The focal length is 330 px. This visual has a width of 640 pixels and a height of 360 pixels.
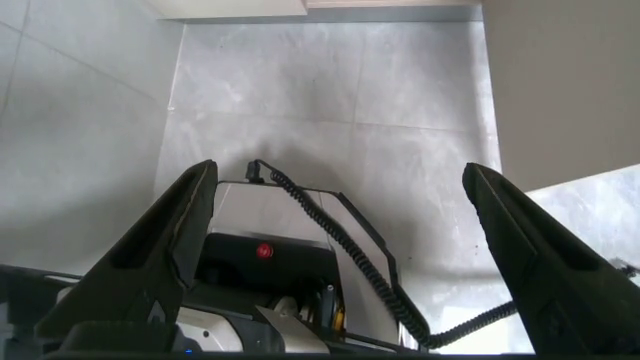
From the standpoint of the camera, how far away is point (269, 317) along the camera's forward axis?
378mm

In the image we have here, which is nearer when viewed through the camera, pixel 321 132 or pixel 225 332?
pixel 225 332

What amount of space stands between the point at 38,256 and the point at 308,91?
2.355 feet

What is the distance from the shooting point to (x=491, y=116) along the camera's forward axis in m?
0.75

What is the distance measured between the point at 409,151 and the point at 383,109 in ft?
0.41

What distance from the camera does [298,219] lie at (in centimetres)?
57.3

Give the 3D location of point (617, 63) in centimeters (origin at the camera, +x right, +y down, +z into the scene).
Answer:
(23.4, -8.9, 25.5)

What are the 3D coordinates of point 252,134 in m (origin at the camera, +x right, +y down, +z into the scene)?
(-0.182, -0.118, 0.895)

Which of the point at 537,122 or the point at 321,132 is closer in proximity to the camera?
the point at 537,122

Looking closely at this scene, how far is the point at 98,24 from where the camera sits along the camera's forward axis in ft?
2.38

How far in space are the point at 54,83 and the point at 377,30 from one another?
73.7 centimetres

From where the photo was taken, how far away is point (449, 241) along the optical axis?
73.4 cm

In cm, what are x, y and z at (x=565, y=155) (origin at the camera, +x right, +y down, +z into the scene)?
(26.2, -2.4, 34.5)

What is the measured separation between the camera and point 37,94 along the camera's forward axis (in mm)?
635

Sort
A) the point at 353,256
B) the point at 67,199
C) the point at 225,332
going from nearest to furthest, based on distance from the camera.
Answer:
the point at 225,332
the point at 353,256
the point at 67,199

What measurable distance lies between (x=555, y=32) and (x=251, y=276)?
1.813 feet

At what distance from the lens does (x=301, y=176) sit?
2.766 ft

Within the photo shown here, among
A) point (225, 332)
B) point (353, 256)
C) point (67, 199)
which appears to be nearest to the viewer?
point (225, 332)

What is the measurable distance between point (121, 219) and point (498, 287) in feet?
3.08

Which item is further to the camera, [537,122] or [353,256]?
[353,256]

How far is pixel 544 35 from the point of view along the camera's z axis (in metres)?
0.37

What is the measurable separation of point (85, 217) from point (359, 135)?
68.9 centimetres

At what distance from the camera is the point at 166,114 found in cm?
96.3
